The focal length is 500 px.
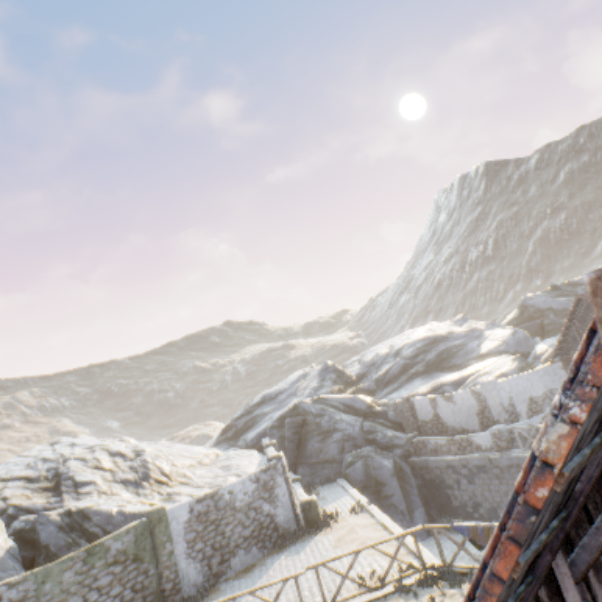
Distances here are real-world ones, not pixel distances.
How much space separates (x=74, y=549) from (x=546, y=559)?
67.2 feet

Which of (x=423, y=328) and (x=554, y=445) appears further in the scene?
(x=423, y=328)

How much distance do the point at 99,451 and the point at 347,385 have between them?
65.7ft

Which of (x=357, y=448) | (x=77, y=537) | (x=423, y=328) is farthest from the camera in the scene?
(x=423, y=328)

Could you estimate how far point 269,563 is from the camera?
20437 millimetres

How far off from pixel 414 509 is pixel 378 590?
1429cm

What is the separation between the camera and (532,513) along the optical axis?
7.63 feet

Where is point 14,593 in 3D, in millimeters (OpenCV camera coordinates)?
(-8450, 8432, 15980)

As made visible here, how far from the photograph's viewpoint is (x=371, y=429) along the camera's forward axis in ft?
106

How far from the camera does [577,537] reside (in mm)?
2879

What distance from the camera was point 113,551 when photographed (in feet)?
59.0

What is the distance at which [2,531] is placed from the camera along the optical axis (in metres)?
20.3

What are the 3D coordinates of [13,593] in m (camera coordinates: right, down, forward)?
(-8.49, 8.42, 15.96)

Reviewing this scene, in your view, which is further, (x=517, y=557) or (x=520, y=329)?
(x=520, y=329)

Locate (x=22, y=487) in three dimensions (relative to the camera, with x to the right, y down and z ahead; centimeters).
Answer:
(-1331, 868, 2511)

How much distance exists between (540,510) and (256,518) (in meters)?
21.1

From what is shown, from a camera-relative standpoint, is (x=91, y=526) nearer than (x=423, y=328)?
Yes

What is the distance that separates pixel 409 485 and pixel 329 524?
8650mm

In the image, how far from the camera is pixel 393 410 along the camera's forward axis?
112 feet

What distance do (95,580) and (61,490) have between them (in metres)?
8.44

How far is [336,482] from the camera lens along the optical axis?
1200 inches

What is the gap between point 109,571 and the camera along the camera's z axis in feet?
58.3

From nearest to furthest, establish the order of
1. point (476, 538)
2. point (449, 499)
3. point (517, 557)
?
1. point (517, 557)
2. point (476, 538)
3. point (449, 499)
